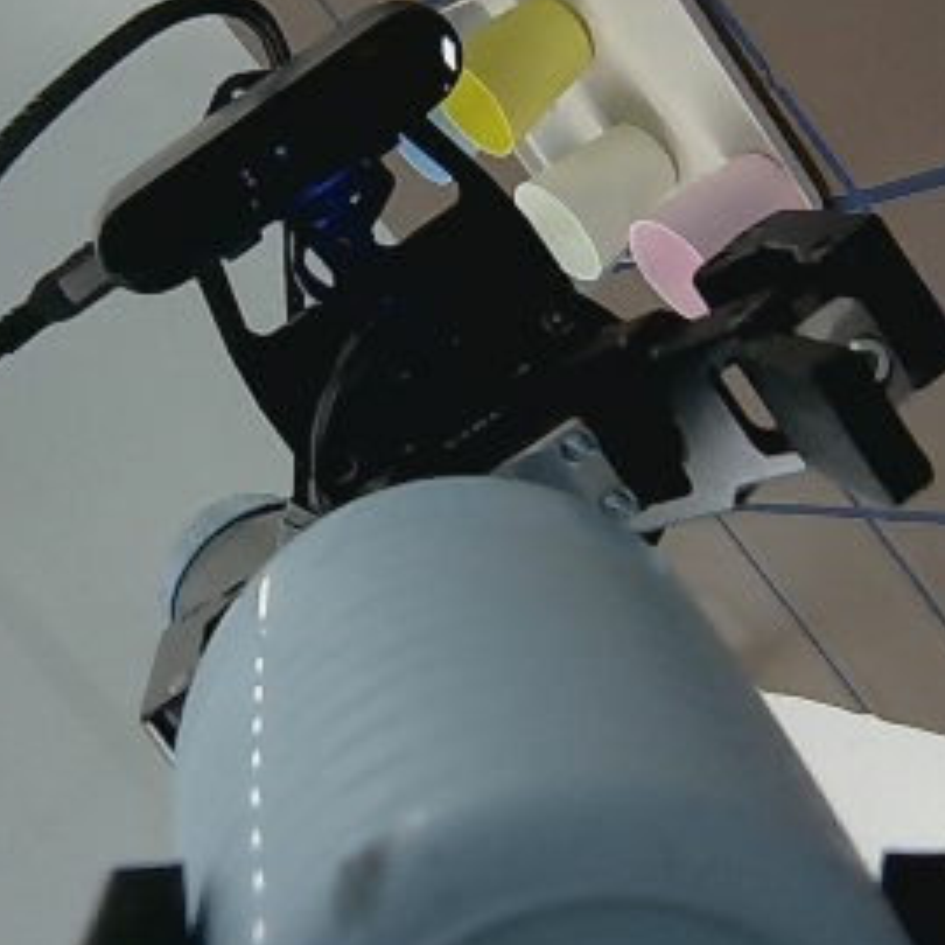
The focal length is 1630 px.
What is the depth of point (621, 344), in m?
0.348
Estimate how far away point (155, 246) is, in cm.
35.7
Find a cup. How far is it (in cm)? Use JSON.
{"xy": [743, 190], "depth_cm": 93.2}
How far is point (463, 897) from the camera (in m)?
0.133
